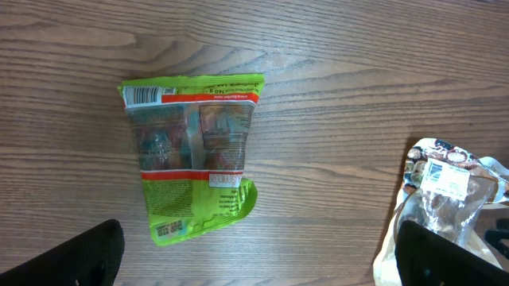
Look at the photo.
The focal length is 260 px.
how far the green packet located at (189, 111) from gripper fingers
Use cm. Round it. Reply in plain English. Around 17 cm to the green packet.
